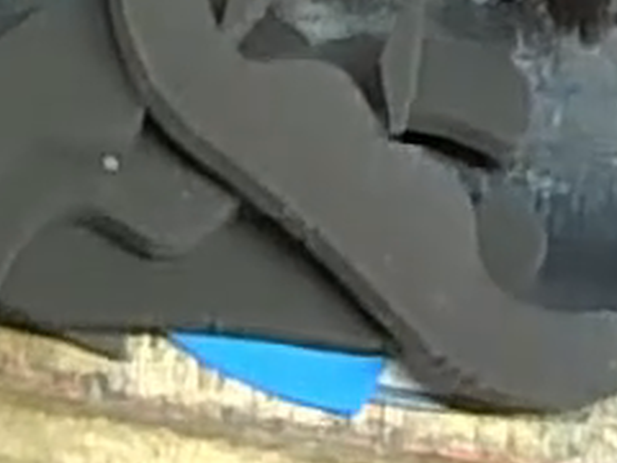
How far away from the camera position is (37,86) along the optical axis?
0.474 metres

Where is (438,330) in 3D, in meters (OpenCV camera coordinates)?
(0.039, 0.030, 0.476)

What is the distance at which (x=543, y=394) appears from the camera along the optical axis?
19.00 inches

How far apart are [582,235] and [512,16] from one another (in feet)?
0.267

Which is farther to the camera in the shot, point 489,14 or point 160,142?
point 489,14

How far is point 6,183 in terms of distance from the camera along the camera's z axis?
0.456 meters

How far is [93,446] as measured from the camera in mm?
469

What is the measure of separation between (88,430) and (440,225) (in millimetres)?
128

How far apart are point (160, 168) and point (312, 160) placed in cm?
4.8

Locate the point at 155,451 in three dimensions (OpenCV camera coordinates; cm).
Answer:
(-4.7, 6.7, 47.0)

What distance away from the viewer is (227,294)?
494 millimetres

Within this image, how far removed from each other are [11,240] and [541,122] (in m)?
0.194

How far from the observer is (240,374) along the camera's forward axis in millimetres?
512

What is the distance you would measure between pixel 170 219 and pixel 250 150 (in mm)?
34

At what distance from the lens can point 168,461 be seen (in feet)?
1.539

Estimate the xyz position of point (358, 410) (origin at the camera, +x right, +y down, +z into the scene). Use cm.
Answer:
(1.6, 5.9, 51.0)

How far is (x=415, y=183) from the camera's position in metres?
0.496

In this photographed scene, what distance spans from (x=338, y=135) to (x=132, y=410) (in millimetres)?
111

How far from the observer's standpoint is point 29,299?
19.05 inches

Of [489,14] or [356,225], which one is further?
[489,14]
